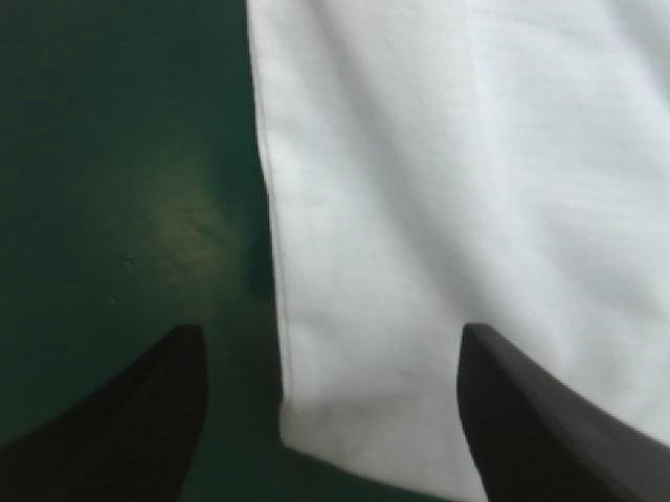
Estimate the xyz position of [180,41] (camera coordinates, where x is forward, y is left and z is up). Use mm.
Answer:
(128, 37, 45)

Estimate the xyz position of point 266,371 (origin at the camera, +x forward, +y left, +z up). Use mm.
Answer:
(155, 19, -44)

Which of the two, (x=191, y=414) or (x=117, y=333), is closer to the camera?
(x=191, y=414)

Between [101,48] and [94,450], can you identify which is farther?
[101,48]

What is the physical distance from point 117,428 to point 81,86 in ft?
0.31

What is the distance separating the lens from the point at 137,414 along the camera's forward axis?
0.271 feet

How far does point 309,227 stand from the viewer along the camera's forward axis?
0.445ft

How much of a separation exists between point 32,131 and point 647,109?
152mm

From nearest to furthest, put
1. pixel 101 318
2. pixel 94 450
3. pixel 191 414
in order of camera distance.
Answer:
pixel 94 450 → pixel 191 414 → pixel 101 318

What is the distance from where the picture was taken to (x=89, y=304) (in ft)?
0.49

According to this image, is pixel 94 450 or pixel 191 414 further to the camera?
pixel 191 414

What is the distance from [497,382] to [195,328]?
6.3 centimetres

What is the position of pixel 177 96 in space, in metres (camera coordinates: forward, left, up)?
(0.132, 0.039, 0.033)

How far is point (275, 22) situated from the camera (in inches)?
4.85

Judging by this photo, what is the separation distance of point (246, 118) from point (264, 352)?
0.07 meters

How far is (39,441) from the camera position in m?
0.07

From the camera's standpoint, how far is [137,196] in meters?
0.14

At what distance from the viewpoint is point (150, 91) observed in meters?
0.13

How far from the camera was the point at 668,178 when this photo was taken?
126 millimetres

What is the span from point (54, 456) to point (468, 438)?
0.08m

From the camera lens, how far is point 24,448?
0.07m

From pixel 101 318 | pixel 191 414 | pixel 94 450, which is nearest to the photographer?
pixel 94 450
